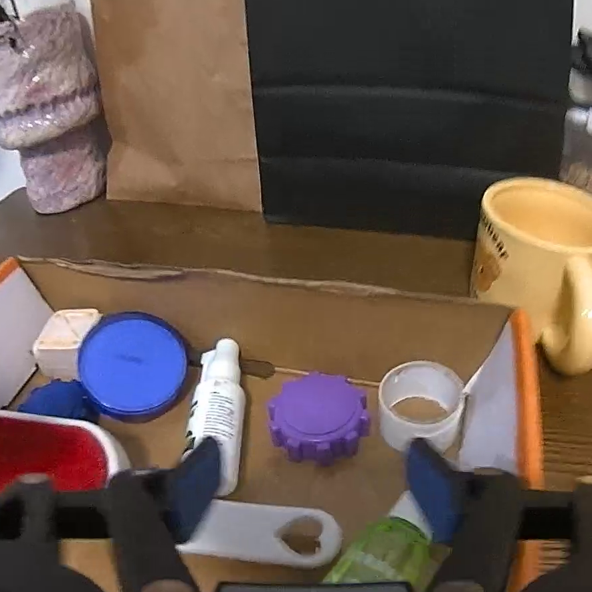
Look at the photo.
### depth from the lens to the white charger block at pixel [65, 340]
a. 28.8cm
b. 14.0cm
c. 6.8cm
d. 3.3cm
a

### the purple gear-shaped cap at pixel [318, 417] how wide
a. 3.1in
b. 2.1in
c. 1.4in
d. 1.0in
b

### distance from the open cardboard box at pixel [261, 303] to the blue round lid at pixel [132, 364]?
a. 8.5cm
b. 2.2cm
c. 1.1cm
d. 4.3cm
a

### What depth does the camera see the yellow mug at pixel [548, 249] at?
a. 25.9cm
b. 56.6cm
a

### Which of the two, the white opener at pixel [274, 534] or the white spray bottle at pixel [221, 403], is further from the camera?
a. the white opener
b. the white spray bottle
b

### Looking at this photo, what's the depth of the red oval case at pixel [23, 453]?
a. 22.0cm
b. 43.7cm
a

